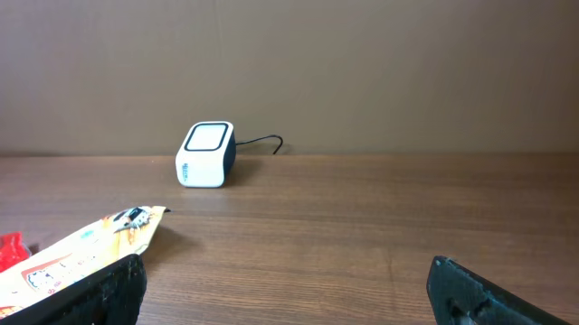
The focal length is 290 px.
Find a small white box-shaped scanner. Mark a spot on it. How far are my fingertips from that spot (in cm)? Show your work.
Where the fingertips would meet: at (286, 269), depth ≈ 9.5 cm
Small white box-shaped scanner: at (205, 154), depth ≈ 51.3 cm
Ahead = object depth - fingertip depth = 51.3 - 9.5 = 41.8 cm
Right of the fingertips ≈ -14.1 cm
Down from the fingertips ≈ -4.7 cm
Total distance = √(ahead² + right² + down²) = √(41.8² + (-14.1)² + (-4.7)²) = 44.4 cm
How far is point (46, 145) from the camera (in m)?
0.733
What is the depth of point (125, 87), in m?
0.639
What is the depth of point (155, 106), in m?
0.648
